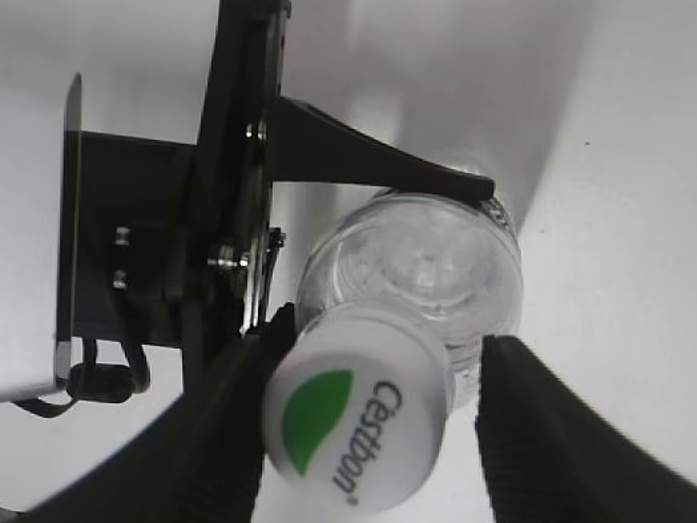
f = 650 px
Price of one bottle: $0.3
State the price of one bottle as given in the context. $0.3
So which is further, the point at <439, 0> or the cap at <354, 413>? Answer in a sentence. From the camera's viewpoint, the farther of the point at <439, 0> and the cap at <354, 413> is the point at <439, 0>.
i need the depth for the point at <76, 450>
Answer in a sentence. Along the camera's viewing axis, the point at <76, 450> is 38 cm out.
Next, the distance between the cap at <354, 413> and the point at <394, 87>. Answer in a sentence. Measured in 3D, the distance from the cap at <354, 413> to the point at <394, 87> is 20 cm.
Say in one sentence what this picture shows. A close-up view shows a clear plastic bottle with a white Cestbon cap next to black gripper parts over a pale surface.
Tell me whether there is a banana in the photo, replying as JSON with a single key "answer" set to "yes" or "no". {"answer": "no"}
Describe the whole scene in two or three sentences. A clear bottle is seen from its cap end, and the white cap carries a green leaf shape and the word Cestbon. Black mechanical parts with metal screws take up the left side, and dark, blurry gripper fingers sit on either side of the cap. The background is a plain, pale surface with soft shadows.
